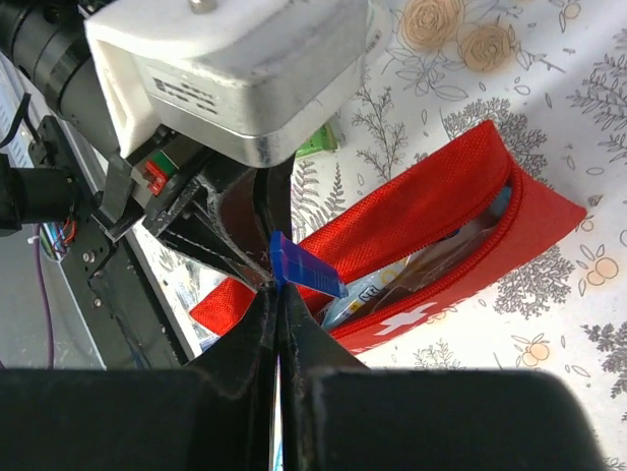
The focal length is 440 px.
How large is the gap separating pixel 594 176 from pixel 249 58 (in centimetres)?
23.3

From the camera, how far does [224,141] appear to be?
9.8cm

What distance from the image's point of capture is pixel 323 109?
0.329 feet

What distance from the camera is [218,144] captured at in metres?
0.100

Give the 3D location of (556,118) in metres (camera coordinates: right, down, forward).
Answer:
(0.134, -0.065, 0.254)

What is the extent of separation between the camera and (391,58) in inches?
11.70

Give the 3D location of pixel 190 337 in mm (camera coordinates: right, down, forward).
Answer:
(-120, 99, 419)

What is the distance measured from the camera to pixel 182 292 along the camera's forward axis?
0.419 meters

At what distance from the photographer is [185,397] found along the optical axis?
0.105 feet

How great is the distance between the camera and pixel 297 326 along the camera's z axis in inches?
3.99

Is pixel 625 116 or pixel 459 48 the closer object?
pixel 625 116

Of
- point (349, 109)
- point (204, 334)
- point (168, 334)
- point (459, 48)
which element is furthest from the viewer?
point (168, 334)

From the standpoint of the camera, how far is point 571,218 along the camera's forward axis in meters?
0.233

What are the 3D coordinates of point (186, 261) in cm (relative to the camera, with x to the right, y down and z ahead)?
(-12.1, 2.5, 41.0)

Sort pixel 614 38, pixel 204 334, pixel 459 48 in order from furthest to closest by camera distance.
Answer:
pixel 204 334 → pixel 459 48 → pixel 614 38

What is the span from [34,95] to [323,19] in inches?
23.07

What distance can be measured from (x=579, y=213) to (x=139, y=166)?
0.222 meters

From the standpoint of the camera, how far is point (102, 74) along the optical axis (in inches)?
4.03

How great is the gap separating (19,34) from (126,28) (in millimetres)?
93

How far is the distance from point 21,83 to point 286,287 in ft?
1.945

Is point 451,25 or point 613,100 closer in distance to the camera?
point 613,100

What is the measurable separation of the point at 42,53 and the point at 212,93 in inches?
4.12

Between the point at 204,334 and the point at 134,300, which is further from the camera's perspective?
the point at 134,300
